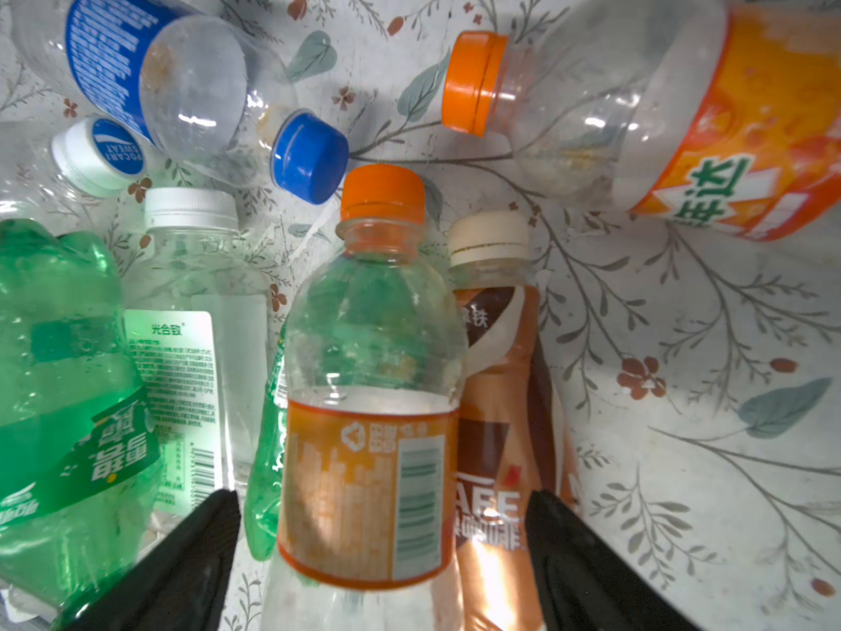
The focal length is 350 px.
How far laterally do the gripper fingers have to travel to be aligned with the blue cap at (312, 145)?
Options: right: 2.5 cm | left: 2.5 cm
left: 2.5 cm

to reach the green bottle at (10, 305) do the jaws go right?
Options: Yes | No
No

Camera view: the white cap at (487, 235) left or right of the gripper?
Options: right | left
right

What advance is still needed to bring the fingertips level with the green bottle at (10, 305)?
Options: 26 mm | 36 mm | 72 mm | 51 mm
51 mm

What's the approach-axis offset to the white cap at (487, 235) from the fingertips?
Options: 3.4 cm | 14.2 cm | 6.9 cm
6.9 cm

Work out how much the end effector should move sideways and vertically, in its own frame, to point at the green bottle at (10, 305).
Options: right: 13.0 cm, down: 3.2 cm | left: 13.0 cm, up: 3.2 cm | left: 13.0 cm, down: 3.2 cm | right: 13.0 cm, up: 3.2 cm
left: 13.0 cm, up: 3.2 cm

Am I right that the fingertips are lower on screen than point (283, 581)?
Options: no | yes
no

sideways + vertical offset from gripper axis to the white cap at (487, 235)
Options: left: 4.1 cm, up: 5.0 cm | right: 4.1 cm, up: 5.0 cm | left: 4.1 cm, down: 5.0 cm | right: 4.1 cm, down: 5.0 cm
right: 4.1 cm, up: 5.0 cm

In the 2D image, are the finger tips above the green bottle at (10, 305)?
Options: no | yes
no

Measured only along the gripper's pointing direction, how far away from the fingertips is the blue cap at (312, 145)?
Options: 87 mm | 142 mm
87 mm

